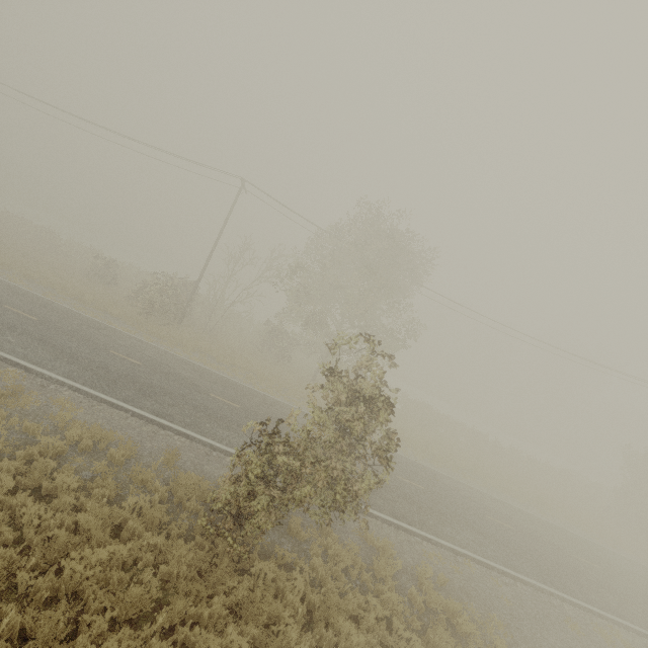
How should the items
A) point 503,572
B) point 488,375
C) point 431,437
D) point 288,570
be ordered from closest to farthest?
point 288,570 → point 503,572 → point 431,437 → point 488,375

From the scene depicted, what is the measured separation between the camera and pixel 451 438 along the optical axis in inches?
1179

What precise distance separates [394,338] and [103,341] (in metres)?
17.4

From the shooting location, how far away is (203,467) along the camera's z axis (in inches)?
418

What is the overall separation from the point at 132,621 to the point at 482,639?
913 cm

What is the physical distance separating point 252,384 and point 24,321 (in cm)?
1123

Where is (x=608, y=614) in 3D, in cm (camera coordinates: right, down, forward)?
(1124, 1149, 1283)

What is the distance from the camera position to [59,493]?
748 centimetres

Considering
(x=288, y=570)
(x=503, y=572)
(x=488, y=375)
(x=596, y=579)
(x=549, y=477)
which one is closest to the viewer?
(x=288, y=570)

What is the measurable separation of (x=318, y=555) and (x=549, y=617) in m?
9.06

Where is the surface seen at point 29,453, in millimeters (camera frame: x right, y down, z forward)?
(-7259, 3186, 7996)

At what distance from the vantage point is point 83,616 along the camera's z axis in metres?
5.38

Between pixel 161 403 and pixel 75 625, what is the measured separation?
784 cm

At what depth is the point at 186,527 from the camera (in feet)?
26.0

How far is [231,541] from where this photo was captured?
7430 mm

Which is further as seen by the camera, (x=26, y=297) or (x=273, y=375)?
(x=273, y=375)

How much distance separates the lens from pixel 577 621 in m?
11.8

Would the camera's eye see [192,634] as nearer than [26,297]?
Yes

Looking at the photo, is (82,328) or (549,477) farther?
(549,477)

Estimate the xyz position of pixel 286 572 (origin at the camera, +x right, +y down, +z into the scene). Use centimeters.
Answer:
(-98, 638, 832)
